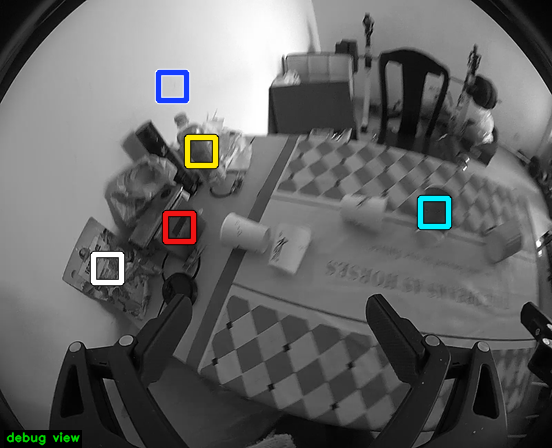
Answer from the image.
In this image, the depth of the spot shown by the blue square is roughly 44.6cm.
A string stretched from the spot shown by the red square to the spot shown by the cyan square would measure 54.4cm.
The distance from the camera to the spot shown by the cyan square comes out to 34.2cm.
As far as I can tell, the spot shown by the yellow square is 46.6cm from the camera.
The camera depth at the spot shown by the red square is 43.7cm.
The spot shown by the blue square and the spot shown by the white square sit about 51.8cm from each other.
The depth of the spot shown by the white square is 37.0cm.
